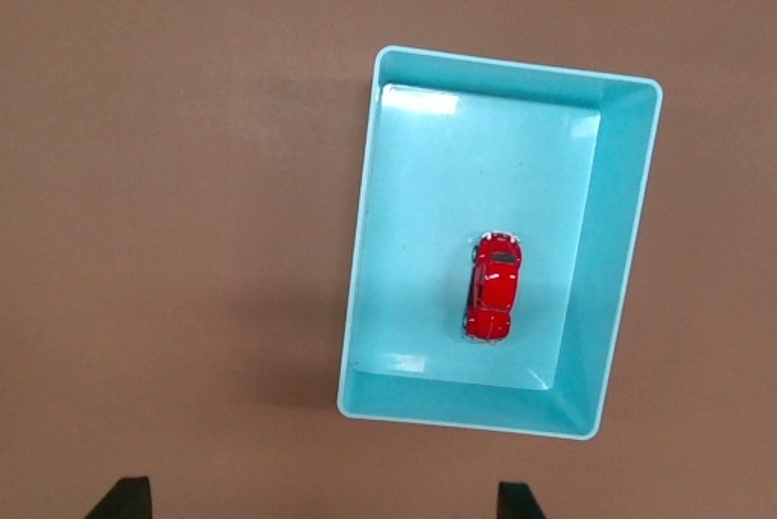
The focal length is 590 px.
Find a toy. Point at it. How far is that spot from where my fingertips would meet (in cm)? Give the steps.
Where the fingertips would meet: pixel (330, 496), depth ≈ 16.4 cm
Toy: pixel (494, 286), depth ≈ 57.5 cm
Ahead = object depth - fingertip depth = 57.5 - 16.4 = 41.1 cm
Right of the fingertips ≈ 13.4 cm
Down from the fingertips ≈ -5.5 cm
Straight-line distance = √(ahead² + right² + down²) = √(41.1² + 13.4² + (-5.5)²) = 43.6 cm
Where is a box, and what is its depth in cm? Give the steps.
Location: (610, 267)
Edges: (473, 429), (520, 65)
Span in the image = √((520 - 473)² + (429 - 65)²) = 367 px
True span ≈ 32.1 cm
Depth = focal length × true span / span in the image = 590 × 32.1 / 367 = 51.6 cm
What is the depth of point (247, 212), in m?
0.596
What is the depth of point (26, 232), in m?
0.596
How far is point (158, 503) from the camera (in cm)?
64.6
